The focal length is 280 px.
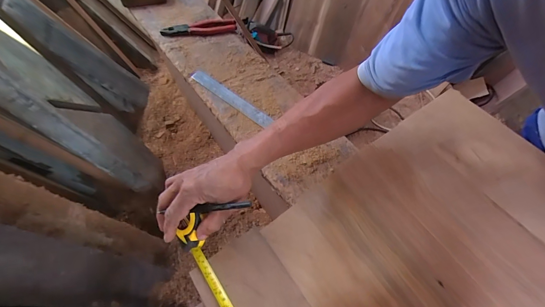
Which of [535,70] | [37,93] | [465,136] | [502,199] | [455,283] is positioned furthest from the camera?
[37,93]

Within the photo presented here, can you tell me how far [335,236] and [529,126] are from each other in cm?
41.6

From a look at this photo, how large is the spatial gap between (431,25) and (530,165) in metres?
0.372

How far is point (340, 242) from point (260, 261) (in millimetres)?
122

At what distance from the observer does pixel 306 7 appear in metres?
1.445

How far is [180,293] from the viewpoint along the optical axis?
755mm

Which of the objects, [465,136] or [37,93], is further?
[37,93]

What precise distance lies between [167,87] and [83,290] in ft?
3.279

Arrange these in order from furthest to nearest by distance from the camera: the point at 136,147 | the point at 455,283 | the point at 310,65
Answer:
the point at 310,65 > the point at 136,147 > the point at 455,283

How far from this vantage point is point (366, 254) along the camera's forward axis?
0.415 metres

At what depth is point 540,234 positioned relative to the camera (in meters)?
0.424

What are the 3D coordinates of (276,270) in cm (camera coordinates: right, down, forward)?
(0.6, 16.8, 40.5)

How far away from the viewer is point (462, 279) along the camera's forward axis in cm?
39.4

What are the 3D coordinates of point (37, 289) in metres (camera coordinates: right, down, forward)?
(-0.389, 0.224, 0.469)

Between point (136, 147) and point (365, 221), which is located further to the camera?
point (136, 147)

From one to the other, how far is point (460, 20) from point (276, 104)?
1.272 feet

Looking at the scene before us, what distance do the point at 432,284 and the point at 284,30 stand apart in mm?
1466

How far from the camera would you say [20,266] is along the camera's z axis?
0.455m

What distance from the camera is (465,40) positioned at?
0.279 m

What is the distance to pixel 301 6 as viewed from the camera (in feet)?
4.764

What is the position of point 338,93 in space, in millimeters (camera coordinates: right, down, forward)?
(94, -86, 404)

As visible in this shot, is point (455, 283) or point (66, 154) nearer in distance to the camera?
point (455, 283)

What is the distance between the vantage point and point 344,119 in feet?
1.338
